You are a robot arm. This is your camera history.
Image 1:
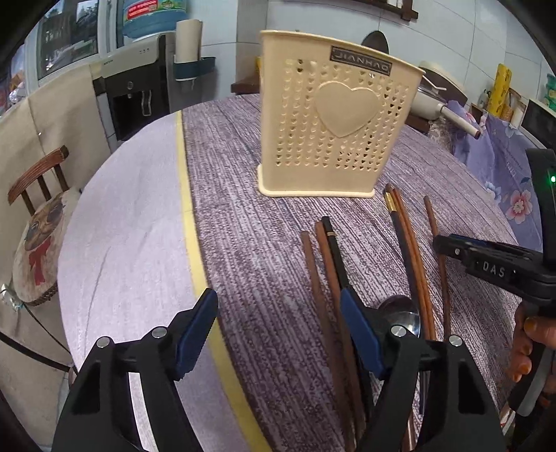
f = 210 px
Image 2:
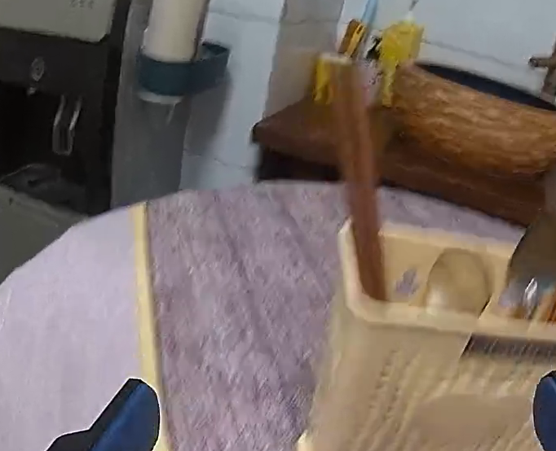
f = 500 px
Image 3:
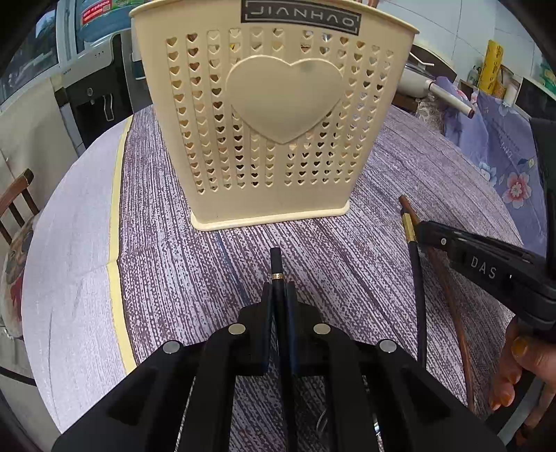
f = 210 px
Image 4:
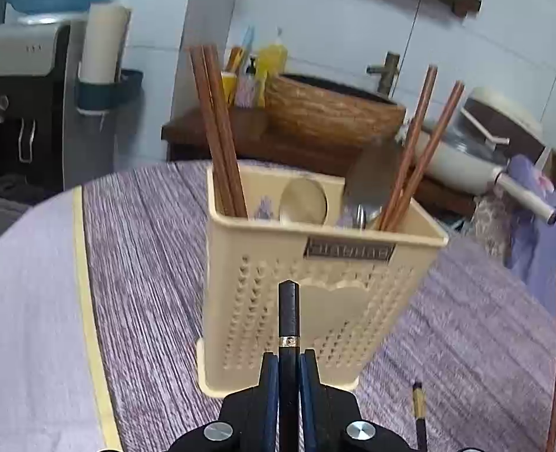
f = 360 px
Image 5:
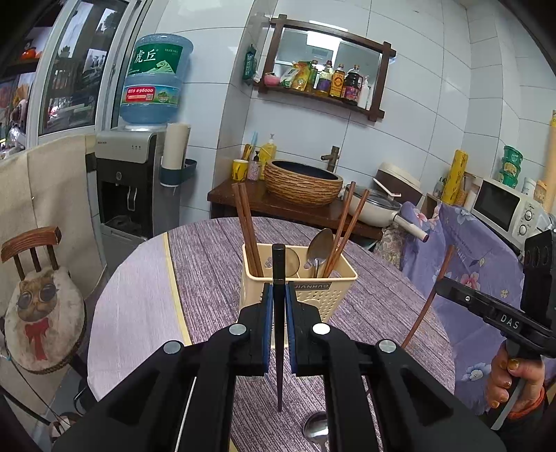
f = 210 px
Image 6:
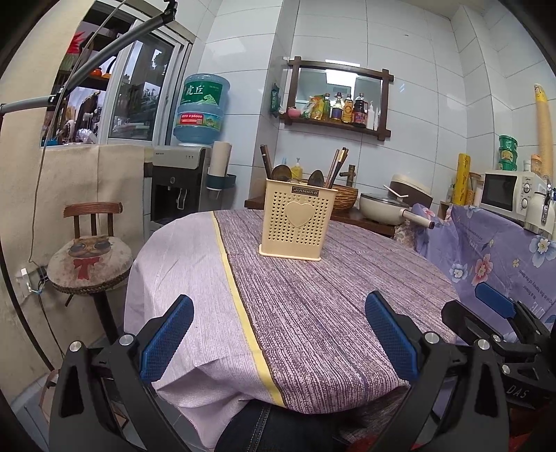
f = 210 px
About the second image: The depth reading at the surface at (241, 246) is 0.496 meters.
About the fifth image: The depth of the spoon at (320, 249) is 0.297 meters.
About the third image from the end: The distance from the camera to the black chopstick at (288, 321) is 0.130 meters.
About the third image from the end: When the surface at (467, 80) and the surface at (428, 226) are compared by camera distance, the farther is the surface at (467, 80).
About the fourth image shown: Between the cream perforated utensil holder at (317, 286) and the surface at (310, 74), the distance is 1.097 meters.
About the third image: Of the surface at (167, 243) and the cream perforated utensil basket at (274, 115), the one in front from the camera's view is the cream perforated utensil basket at (274, 115).
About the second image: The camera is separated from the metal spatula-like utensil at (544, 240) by 0.227 meters.
